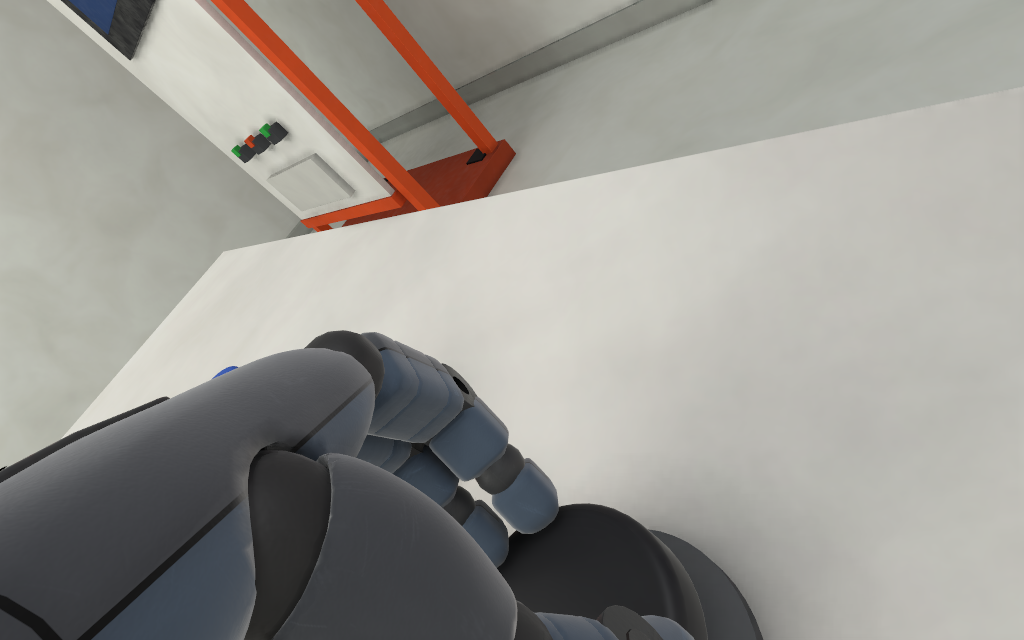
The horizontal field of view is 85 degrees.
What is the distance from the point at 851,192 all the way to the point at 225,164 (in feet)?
14.236

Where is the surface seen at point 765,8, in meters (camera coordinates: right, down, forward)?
(0.895, -1.099, 1.976)

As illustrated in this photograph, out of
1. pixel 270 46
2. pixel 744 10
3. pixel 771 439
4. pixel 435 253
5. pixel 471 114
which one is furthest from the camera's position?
pixel 471 114

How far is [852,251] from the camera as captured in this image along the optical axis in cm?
19.9

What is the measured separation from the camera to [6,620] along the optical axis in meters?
0.041

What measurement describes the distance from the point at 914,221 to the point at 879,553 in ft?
0.375

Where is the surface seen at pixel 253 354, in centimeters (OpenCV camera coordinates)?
(-25.7, 3.4, 55.7)

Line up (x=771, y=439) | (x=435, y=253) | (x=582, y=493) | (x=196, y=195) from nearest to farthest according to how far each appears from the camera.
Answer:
(x=771, y=439), (x=582, y=493), (x=435, y=253), (x=196, y=195)

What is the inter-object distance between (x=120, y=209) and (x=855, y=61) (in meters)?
3.913

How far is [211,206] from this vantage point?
3822 millimetres

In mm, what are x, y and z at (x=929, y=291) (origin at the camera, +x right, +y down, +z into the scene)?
(129, -9, 173)

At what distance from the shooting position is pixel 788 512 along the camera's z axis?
0.521 feet

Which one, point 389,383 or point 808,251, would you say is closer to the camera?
point 389,383

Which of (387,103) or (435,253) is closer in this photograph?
(435,253)

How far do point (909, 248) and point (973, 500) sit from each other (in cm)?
8.7

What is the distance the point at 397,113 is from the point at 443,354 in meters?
4.148

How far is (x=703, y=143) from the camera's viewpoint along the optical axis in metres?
1.703

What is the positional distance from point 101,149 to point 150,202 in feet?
1.262

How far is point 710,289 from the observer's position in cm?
23.0

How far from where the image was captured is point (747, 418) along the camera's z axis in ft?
0.605

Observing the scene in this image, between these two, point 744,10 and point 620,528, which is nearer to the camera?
point 620,528

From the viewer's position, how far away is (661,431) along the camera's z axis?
0.664ft

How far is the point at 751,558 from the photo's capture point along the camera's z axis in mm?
158
